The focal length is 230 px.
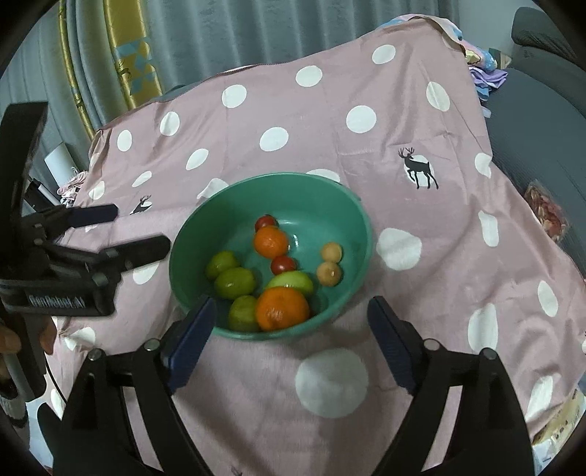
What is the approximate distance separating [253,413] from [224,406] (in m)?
0.029

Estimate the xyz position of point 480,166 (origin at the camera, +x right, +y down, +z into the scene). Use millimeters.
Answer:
(405, -158, 345)

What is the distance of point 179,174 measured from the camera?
500 millimetres

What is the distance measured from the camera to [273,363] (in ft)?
0.650

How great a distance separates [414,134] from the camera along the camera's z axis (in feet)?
1.241

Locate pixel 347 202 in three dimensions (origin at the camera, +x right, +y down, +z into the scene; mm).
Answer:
(59, -40, 240)

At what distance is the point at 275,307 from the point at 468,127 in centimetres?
52.9

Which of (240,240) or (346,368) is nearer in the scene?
(346,368)

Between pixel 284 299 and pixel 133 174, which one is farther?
pixel 133 174

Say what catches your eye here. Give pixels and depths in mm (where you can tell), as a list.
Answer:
- yellow patterned strip (135, 62)
- pink cloth (329, 121): 454 mm
- green bowl (271, 190): 294 mm

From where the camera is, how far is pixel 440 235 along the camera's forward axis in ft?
0.940

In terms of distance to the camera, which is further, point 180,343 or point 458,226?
point 458,226

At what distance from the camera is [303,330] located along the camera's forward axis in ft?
0.490

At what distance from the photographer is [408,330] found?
0.252 feet

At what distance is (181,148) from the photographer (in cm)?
53.9

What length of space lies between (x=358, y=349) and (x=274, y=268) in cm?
12.9

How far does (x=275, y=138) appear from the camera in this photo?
48.7 centimetres
